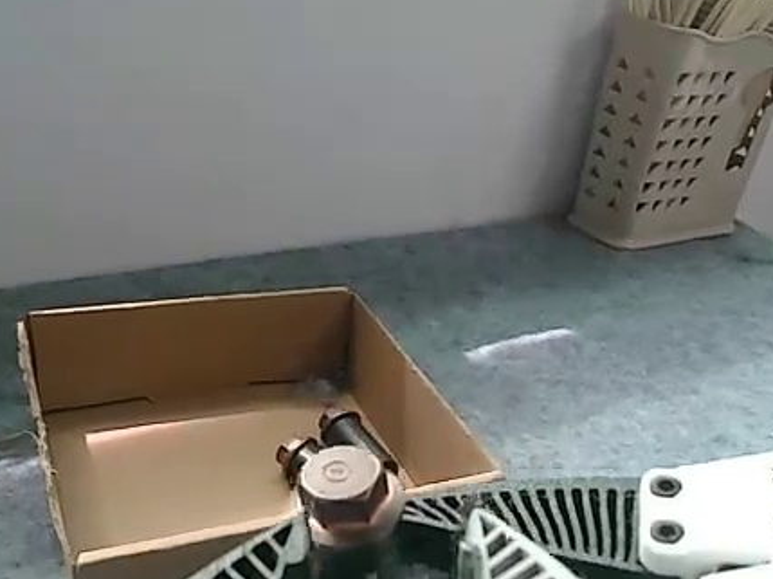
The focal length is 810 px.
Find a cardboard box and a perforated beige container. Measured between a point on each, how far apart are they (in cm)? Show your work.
Cardboard box: pixel (168, 401), depth ≈ 39.4 cm
Perforated beige container: pixel (689, 100), depth ≈ 56.9 cm
Difference across the image ≈ 38.6 cm
Depth difference = 56.9 − 39.4 = 17.5 cm
Distance = √(difference across the image² + depth difference²) = √(38.6² + 17.5²) = 42.4 cm
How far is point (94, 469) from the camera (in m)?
0.348
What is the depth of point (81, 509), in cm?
32.8
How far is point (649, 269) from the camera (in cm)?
60.7
